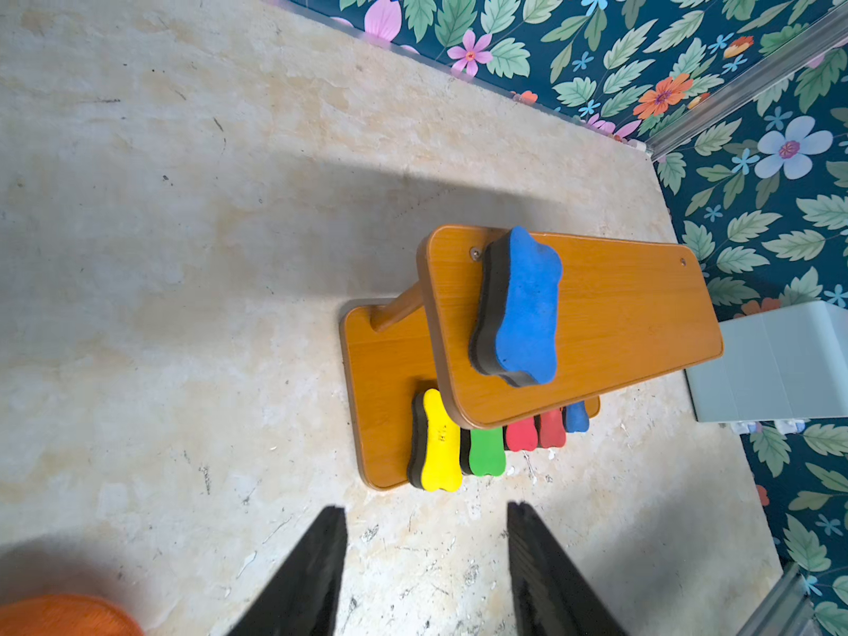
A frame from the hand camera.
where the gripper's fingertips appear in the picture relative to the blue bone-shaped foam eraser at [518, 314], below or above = Below
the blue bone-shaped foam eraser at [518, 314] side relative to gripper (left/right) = Right
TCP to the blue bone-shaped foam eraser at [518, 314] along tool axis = 9 centimetres
